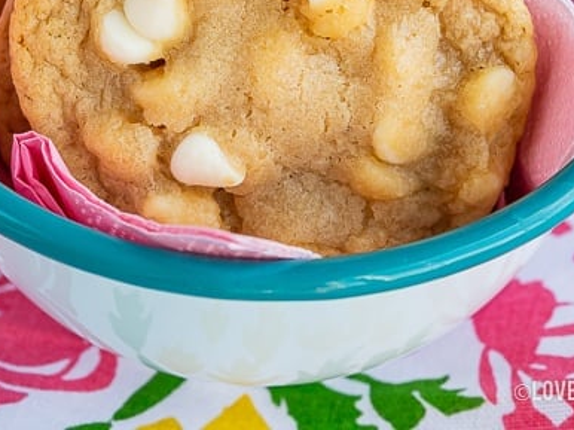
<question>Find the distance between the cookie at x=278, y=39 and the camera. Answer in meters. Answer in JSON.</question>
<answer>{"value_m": 0.30}</answer>
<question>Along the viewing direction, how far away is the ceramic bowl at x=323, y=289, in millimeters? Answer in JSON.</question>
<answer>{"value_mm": 274}</answer>
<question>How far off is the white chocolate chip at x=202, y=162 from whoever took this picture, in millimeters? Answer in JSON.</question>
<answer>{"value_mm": 296}</answer>
